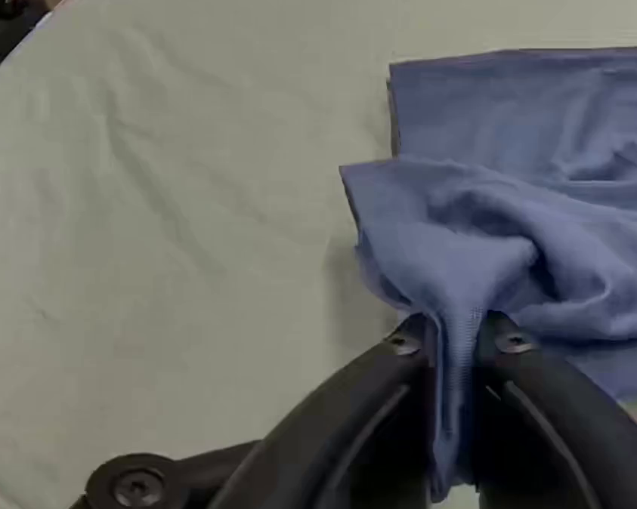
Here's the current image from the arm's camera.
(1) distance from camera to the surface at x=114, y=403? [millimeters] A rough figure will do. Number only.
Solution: 277
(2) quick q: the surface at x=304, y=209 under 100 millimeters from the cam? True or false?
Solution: false
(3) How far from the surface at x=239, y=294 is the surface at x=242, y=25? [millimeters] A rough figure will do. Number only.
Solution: 353
